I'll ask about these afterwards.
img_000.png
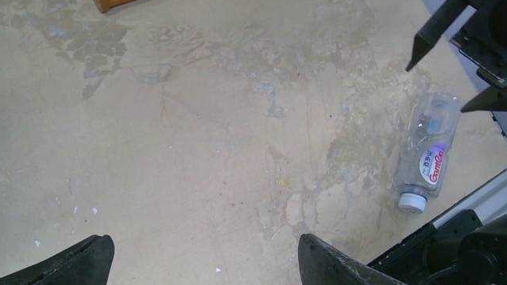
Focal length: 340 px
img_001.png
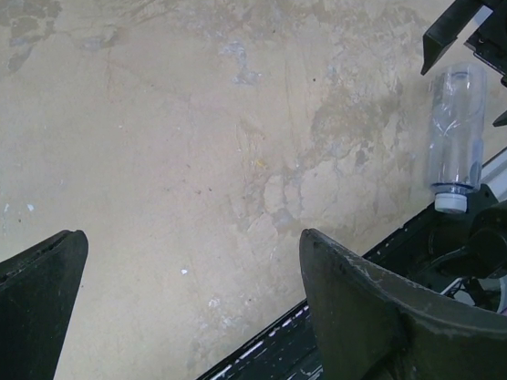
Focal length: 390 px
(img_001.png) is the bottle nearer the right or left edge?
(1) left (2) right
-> 2
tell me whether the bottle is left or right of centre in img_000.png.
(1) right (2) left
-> 1
